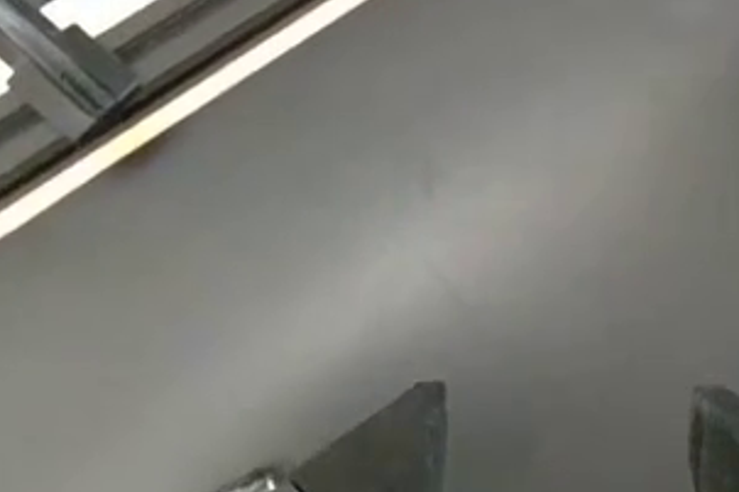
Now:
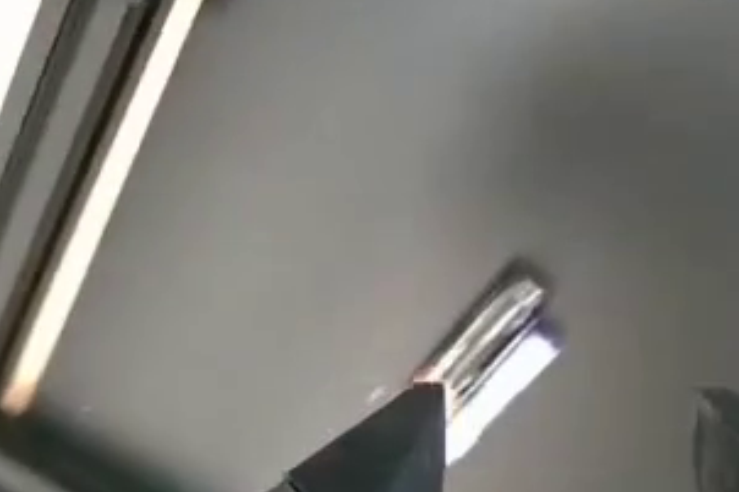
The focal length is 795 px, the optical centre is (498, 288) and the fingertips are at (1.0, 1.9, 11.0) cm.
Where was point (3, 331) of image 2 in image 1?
out of view
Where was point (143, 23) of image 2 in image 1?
[55, 155]
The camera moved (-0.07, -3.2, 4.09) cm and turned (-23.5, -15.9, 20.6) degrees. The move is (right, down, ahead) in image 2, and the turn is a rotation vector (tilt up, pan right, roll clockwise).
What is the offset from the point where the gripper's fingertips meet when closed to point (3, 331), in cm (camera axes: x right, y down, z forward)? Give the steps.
In image 1: out of view, so can't triangulate
Depth by eye ≈ 22.2 cm
Right of the camera ≈ -14.0 cm
Down from the camera ≈ 1.2 cm
Offset = (right, down, depth) − fingertips = (-14.0, 1.2, 22.2) − (1.0, 1.9, 11.0) = (-15.0, -0.7, 11.2) cm
Would the fingertips close on that exact spot? no
